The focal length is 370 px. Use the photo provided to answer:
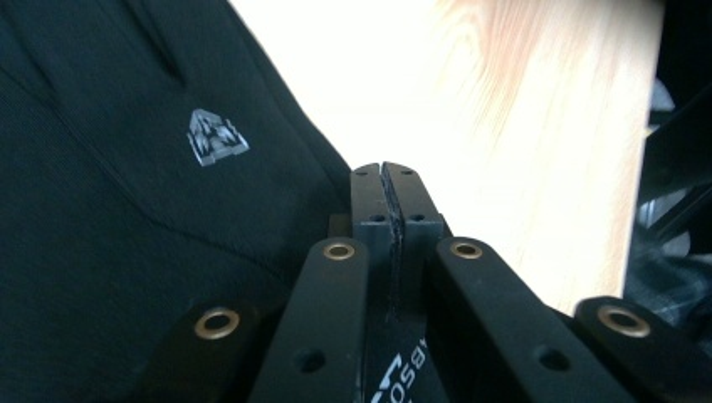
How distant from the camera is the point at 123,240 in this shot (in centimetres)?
9.5

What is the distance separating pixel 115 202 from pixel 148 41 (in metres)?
0.054

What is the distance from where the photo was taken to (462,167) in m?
0.153

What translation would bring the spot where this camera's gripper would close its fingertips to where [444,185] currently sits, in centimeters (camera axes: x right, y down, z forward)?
(2.6, -0.8, 3.5)

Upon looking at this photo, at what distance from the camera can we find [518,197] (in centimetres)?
16.0

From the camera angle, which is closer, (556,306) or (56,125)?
(56,125)

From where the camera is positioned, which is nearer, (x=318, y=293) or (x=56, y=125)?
(x=318, y=293)

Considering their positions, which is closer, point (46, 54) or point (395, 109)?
point (46, 54)

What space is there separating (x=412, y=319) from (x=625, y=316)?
0.148 ft

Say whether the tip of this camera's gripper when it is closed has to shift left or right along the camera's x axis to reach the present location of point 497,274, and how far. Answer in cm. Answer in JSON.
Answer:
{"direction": "right", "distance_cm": 1.7}

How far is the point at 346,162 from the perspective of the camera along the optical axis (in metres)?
0.123

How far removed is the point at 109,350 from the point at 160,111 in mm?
66

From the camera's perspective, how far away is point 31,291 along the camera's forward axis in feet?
0.278

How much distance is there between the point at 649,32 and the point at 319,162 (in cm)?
26.2

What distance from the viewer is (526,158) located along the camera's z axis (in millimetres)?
168

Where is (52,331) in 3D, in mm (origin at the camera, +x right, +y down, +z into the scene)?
(-71, 30, 84)

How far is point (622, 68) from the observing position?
219 millimetres

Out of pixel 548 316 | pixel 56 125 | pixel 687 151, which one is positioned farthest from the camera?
pixel 687 151

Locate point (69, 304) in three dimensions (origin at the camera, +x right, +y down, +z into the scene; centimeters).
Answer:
(-6.9, 2.5, 8.7)

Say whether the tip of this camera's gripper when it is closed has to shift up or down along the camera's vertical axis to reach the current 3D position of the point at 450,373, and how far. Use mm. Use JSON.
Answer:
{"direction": "down", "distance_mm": 32}

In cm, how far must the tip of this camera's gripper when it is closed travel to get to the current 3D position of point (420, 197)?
1.8

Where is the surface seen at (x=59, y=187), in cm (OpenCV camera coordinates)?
(-7.6, -0.4, 9.3)

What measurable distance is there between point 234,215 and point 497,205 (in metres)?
0.107

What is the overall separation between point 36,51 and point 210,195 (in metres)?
0.060

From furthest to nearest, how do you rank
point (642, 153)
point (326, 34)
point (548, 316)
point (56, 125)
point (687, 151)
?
point (687, 151), point (642, 153), point (326, 34), point (56, 125), point (548, 316)

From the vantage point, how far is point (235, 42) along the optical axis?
4.77 inches

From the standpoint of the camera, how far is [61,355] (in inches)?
3.29
